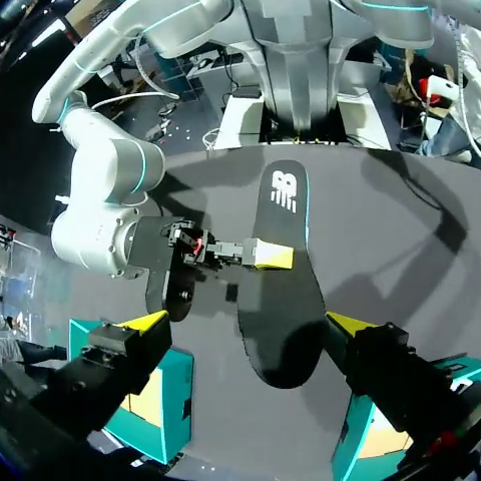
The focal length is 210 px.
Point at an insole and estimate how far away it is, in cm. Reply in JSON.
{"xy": [280, 303], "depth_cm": 20.1}
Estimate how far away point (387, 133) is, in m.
1.37
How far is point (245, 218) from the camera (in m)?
0.54
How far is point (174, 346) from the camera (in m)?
0.47
